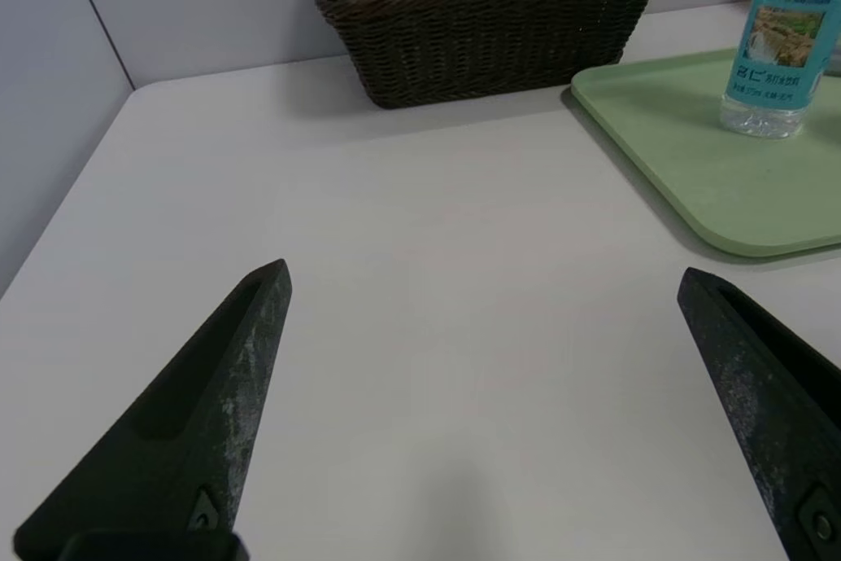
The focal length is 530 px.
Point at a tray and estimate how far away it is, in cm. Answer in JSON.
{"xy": [814, 190], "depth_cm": 33.4}
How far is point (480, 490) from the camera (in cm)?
21.1
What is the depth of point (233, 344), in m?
0.090
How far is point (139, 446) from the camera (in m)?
0.071
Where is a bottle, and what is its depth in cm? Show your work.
Location: (792, 29)
Endpoints: (738, 48), (821, 74)
Size in the image = √((821 − 738)² + (74 − 48)²) = 87 px
Physical size ≈ 5.6 cm
Distance = focal length × physical size / size in the image = 530 × 5.6 / 87 = 34.1 cm
